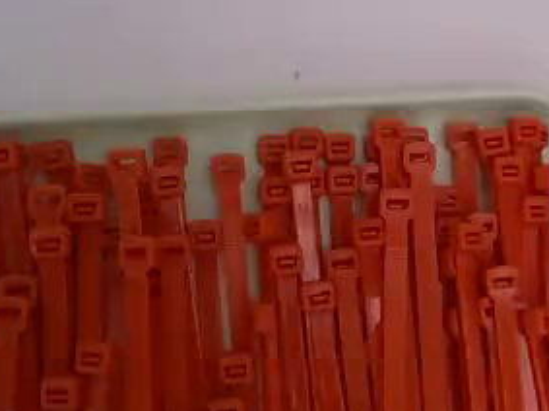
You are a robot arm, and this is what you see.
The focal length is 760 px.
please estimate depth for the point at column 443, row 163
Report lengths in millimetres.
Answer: Roughly 226 mm.
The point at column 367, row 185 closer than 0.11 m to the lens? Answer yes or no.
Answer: No
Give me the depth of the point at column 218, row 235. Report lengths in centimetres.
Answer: It's roughly 21.5 cm from the lens.
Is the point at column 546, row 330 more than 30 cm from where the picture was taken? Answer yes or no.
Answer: No
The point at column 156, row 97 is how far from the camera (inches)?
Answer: It's about 8.8 in away.
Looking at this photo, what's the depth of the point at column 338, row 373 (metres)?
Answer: Roughly 0.211 m from the viewpoint.
